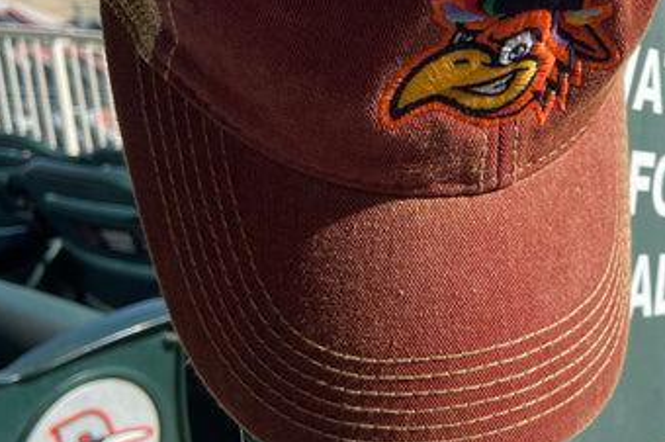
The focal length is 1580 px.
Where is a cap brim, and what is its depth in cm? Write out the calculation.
Location: (384, 296)
Endpoints: (145, 225), (619, 362)
Span in pixels = sqrt((619 - 145)^2 + (362 - 225)^2) = 493 px
Actual span: about 13.7 cm
Distance from the camera = focal length * actual span / span in pixels = 1580 * 13.7 / 493 = 43.9 cm
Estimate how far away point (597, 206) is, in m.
0.49
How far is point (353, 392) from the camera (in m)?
0.42
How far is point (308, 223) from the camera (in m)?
0.44
